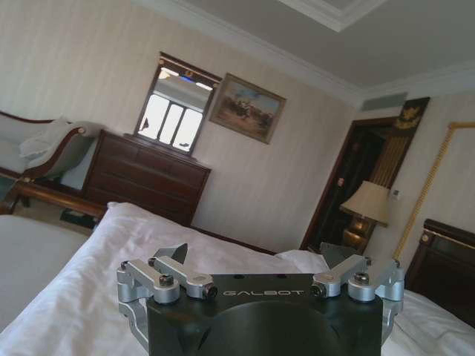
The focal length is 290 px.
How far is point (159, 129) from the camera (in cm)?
331.7
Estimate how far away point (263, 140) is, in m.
3.585
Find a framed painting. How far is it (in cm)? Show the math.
Position in the image: (246, 107)
Endpoints: (215, 95), (277, 121)
Apparent size = √((277 - 215)² + (121 - 95)²) = 67 px
Actual size ≈ 80.4 cm
Distance = focal length · actual size / apparent size = 290 · 80.4 / 67 = 348.0 cm
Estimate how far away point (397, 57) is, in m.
2.652
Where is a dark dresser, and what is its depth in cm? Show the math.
Position in the image: (142, 178)
Endpoints: (91, 160), (199, 201)
Apparent size = √((199 - 91)² + (201 - 160)²) = 116 px
Actual size ≈ 112.4 cm
Distance = focal length · actual size / apparent size = 290 · 112.4 / 116 = 281.0 cm
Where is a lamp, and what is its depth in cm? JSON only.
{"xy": [367, 204], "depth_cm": 246.6}
